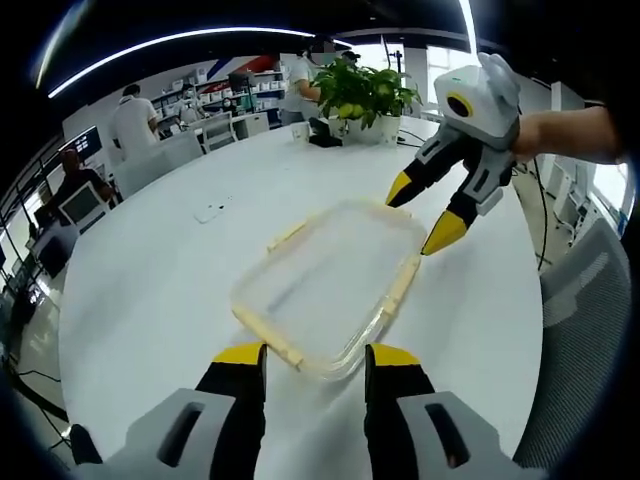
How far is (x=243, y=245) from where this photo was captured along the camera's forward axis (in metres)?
0.30

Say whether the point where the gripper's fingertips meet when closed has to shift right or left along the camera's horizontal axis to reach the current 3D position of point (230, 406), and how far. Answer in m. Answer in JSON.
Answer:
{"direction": "left", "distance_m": 0.025}

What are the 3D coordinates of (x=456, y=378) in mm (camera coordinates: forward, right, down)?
(137, 131, 123)

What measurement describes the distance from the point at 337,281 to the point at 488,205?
0.527 ft

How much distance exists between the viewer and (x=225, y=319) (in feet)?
0.68

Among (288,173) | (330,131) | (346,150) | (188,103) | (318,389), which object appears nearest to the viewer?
(318,389)

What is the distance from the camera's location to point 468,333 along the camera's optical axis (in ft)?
0.55

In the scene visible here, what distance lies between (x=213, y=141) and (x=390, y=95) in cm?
278.5

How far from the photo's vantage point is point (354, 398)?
0.14 m

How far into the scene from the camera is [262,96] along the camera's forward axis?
4.45 metres

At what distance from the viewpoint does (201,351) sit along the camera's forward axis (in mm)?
177

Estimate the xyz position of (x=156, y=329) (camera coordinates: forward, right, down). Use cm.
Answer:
(19.3, -19.9, 10.2)

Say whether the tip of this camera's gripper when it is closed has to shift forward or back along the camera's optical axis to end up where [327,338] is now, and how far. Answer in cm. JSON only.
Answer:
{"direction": "forward", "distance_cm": 3.5}

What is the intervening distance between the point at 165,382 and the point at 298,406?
144 mm

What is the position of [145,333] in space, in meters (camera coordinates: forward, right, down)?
(0.186, -0.218, 0.110)

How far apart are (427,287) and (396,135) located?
62.4 cm

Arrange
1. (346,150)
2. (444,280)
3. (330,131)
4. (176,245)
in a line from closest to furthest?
(444,280) < (176,245) < (346,150) < (330,131)

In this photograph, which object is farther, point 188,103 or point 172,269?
point 188,103

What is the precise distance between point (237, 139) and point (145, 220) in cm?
292.9

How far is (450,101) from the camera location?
0.389 feet

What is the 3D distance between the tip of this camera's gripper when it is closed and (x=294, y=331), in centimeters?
4.7

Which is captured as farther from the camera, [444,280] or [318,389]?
[444,280]

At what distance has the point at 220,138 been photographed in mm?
2536

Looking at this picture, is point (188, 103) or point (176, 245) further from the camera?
point (188, 103)

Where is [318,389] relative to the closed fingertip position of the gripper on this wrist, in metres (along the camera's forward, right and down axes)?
(0.026, 0.004, 0.070)

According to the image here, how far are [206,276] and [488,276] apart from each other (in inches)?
15.24

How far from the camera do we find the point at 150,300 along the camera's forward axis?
0.23 m
